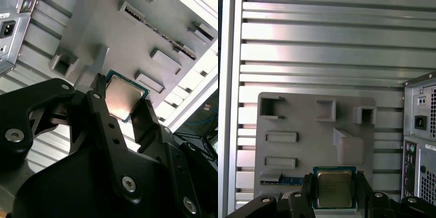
Operator: Would the spot at pixel x=229, y=13 be more than 70 cm from the camera in this shot?
A. No
B. Yes
Robot: A
Operator: Need depth of the spot at pixel x=221, y=176 from the camera.
A. 22 cm
B. 32 cm
Robot: B
Operator: Find the distance between the cpu located at x=334, y=188 and the camera.
A. 27 cm
B. 15 cm
Robot: B
Operator: What is the depth value of the spot at pixel x=234, y=179?
A. 9 cm
B. 33 cm
C. 63 cm
D. 17 cm
Robot: B
Operator: Work out how far the spot at pixel x=261, y=176 is from the camera's viewpoint.
A. 31 cm
B. 61 cm
C. 8 cm
D. 16 cm
Robot: A
